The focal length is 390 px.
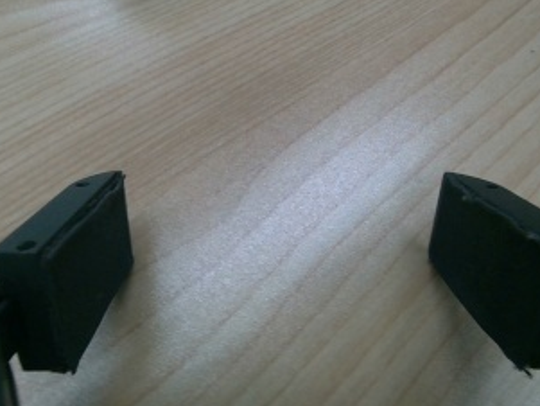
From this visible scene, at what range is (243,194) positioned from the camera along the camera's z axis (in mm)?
109

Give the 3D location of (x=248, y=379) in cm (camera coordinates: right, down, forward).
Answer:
(-0.5, 4.1, 9.0)

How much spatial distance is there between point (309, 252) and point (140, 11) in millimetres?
105

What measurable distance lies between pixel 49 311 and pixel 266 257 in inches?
2.11

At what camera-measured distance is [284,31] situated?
13.6 cm

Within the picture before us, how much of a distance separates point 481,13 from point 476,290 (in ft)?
0.370

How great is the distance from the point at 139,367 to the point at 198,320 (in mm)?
17

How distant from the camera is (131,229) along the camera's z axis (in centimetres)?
10.3

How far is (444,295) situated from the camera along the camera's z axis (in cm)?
10.0

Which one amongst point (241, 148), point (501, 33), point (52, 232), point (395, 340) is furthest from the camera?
point (501, 33)

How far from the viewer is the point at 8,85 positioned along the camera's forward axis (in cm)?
12.1

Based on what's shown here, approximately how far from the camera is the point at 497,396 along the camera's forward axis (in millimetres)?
91

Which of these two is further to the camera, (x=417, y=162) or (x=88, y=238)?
(x=417, y=162)

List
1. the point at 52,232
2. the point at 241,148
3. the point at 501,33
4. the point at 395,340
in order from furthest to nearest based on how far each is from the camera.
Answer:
the point at 501,33 > the point at 241,148 > the point at 395,340 > the point at 52,232

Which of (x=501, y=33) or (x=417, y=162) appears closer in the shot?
(x=417, y=162)

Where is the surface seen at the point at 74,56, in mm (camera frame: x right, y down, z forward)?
(-66, -49, 127)

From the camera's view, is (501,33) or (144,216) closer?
(144,216)

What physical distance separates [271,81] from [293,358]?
0.084 m

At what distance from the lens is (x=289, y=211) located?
108mm

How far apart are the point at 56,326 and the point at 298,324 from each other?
0.054 metres

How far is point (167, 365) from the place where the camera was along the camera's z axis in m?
0.090

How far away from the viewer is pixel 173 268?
0.327 ft

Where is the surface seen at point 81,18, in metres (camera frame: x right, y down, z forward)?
(-0.067, -0.065, 0.135)
